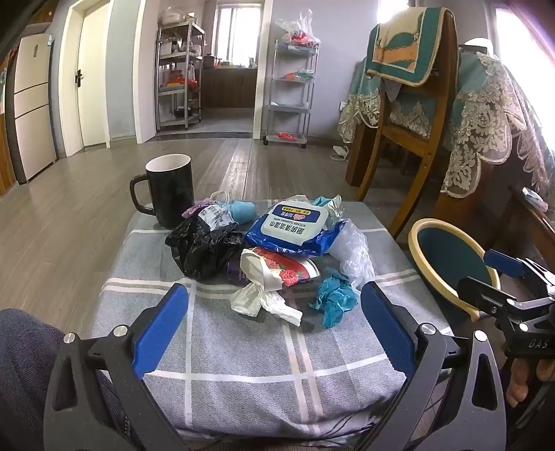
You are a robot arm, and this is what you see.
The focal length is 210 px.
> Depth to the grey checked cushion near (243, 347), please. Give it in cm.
20.9 cm.
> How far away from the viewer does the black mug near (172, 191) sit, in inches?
12.5 in.
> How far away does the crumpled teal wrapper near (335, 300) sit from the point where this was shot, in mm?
230 mm.
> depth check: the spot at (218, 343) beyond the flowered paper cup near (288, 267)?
No.
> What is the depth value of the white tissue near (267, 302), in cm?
23.6 cm.
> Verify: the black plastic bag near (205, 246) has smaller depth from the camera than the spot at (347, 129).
Yes.
